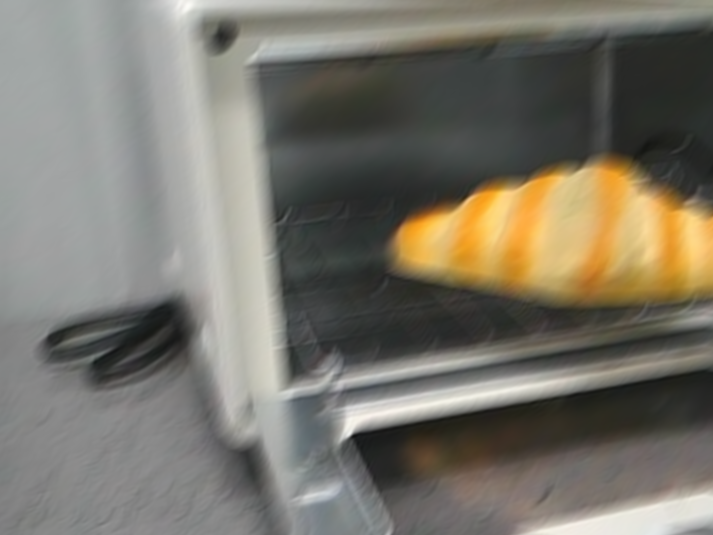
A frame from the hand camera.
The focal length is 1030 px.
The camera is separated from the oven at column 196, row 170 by 394 millimetres.
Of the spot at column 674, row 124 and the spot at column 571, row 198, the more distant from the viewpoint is the spot at column 674, row 124.
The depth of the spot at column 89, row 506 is 444 millimetres.
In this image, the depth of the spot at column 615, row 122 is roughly 646 millimetres.
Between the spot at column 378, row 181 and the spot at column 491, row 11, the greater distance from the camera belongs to the spot at column 378, row 181.
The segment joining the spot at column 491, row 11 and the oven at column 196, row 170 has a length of 130 millimetres.
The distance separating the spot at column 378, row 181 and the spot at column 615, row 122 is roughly 157 millimetres.
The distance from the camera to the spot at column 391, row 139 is 625 millimetres.
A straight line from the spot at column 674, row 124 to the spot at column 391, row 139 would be 168 millimetres long.
